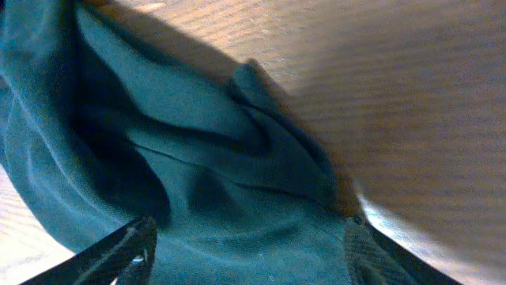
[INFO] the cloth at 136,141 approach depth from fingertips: 0.050 meters.
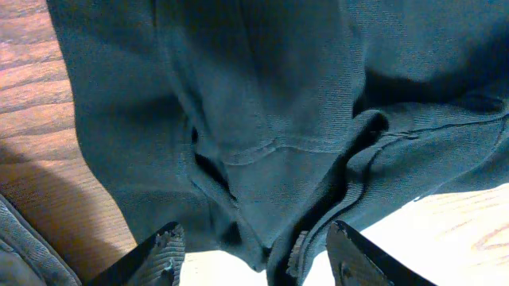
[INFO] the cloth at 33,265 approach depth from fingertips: 0.054 meters.
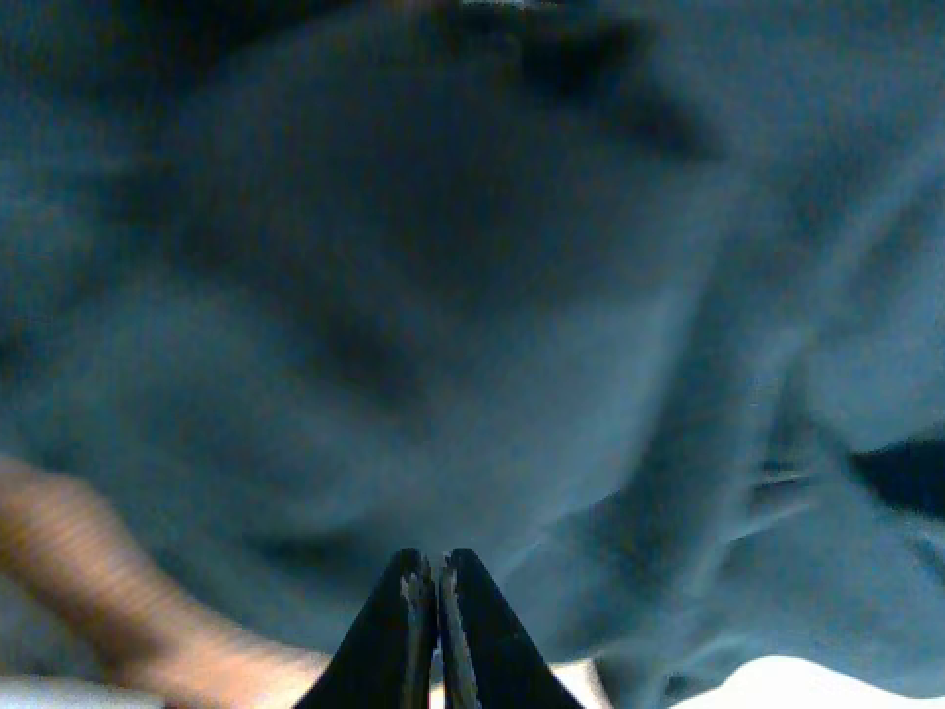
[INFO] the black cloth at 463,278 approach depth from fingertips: 0.080 meters.
